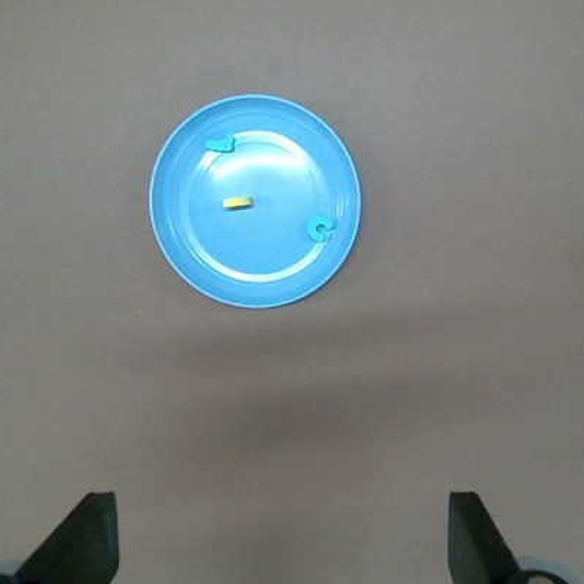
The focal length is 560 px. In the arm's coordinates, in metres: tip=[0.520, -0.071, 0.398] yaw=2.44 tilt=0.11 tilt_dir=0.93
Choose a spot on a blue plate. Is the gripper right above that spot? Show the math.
Blue plate: pixel (252, 192)
Spot straight below the gripper: (307, 279)
Offset right in the image ≈ -0.051 m
Offset up in the image ≈ 0.084 m
Image right, in the arm's axes = (cos(yaw), sin(yaw)) = (cos(2.44), sin(2.44)) = (-0.764, 0.645)
Image up, in the arm's axes = (-sin(yaw), cos(yaw)) = (-0.645, -0.764)
Move = offset right × image right + offset up × image up = -0.051 × (-0.764, 0.645) + 0.084 × (-0.645, -0.764) = (-0.015, -0.097) m
Target = tip + move = (0.520, -0.071) + (-0.015, -0.097) = (0.505, -0.168) m
Length of the move = √((-0.015)² + (-0.097)²) = 0.098 m
Lined up (within 0.02 m)? 0.098 ≥ 0.02, so no
